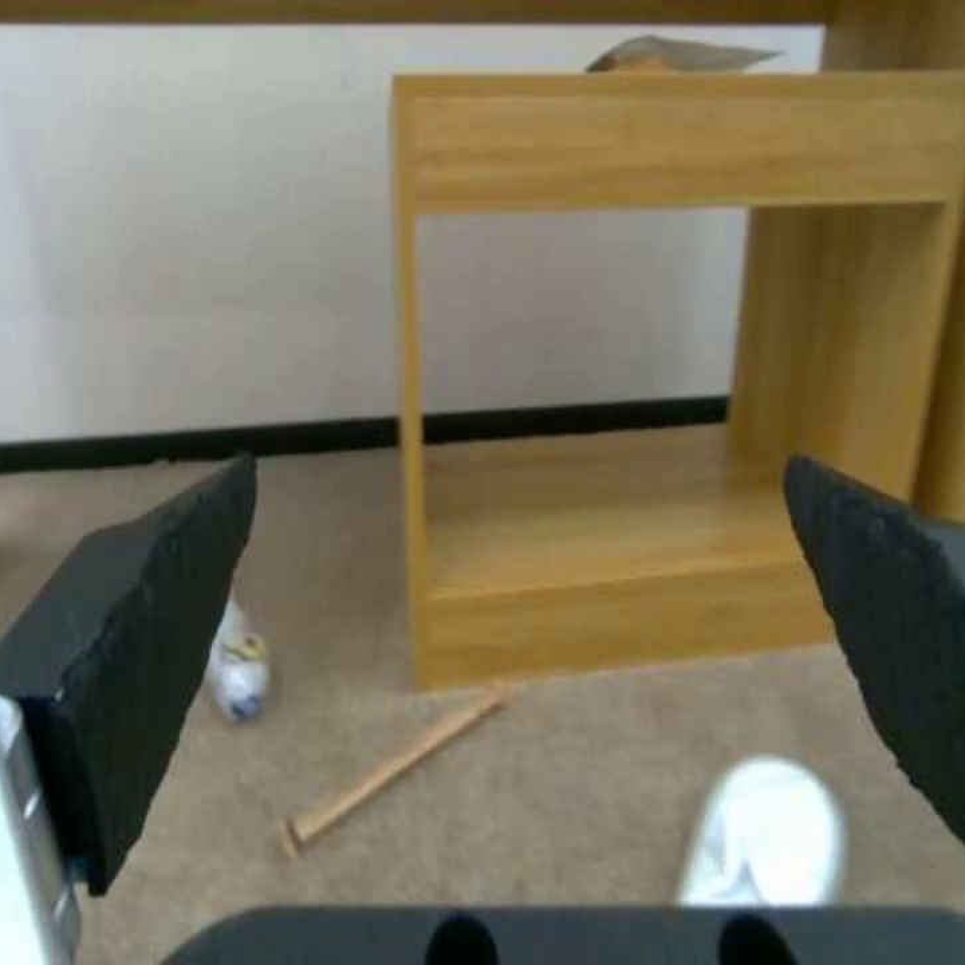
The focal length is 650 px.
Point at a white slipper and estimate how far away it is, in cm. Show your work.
Position in the image: (764, 830)
Endpoints: (692, 830), (846, 830)
Size in the image = 846 - 692 = 154 px
Physical size: about 13.2 cm
Depth = focal length * physical size / size in the image = 650 * 13.2 / 154 = 55.7 cm
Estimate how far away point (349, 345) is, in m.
1.265
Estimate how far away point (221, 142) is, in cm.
114.8
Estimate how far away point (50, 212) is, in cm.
114.2
